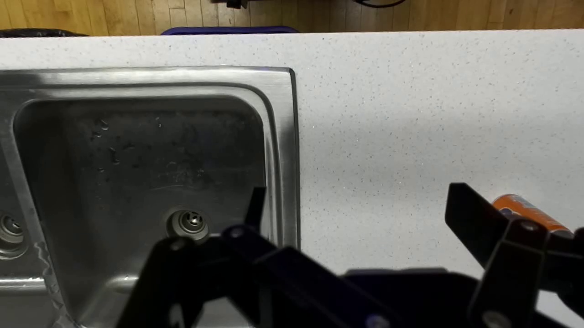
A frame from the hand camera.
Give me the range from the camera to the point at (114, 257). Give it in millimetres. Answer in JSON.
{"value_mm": 664}
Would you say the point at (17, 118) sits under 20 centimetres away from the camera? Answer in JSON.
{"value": false}
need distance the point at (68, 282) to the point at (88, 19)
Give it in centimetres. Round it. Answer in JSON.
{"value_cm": 117}
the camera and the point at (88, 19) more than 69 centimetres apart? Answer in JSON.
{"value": true}
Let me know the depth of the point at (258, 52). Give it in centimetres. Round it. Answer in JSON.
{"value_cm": 44}
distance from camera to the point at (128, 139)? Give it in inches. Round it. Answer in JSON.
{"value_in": 23}
